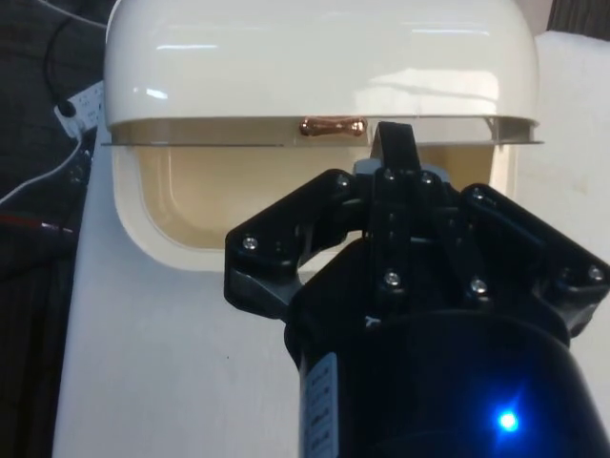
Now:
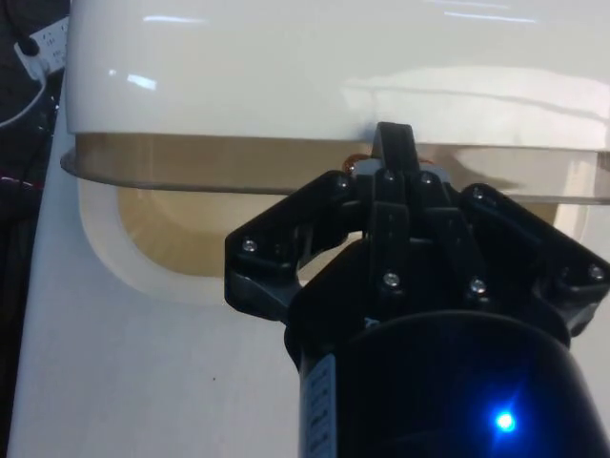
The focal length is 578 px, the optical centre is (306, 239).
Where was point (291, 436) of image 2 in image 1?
[296, 408]
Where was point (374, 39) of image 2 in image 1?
[313, 48]
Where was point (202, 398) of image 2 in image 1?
[219, 376]
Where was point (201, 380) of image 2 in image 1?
[217, 359]
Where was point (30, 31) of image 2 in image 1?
[68, 95]
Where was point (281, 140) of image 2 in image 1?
[253, 121]
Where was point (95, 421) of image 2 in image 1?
[129, 399]
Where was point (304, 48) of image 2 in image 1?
[265, 56]
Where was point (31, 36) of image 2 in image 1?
[69, 100]
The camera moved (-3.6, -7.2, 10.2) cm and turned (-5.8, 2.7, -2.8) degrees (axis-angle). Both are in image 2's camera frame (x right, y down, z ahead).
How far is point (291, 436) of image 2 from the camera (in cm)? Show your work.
Same point in image 1: (296, 408)
Lens distortion: small
Without the rotation = (296, 408) rotated by (5.8, -2.7, 2.8) degrees = (263, 345)
Parallax in y = 345 - 436 = -91 px
Pixels from centre = 345 - 239 = 106 px
Depth = (focal length · move down - pixels from centre · move ahead) / parallax = (578 · (-7.2) - 106 · 10.2) / (-91) = (-4161.6 - 1081.2) / (-91) = -5242.8 / (-91) = 57.6 cm
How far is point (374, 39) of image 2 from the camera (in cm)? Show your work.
Same point in image 1: (313, 48)
Lens distortion: small
Without the rotation = (313, 48) rotated by (5.8, -2.7, 2.8) degrees = (297, -19)
Parallax in x = 297 - 374 = -77 px
Pixels from centre = 297 - 306 = -9 px
Depth = (focal length · move right - pixels from centre · move ahead) / parallax = (578 · (-3.6) - (-9) · 10.2) / (-77) = (-2080.8 - (-91.8)) / (-77) = -1989 / (-77) = 25.8 cm
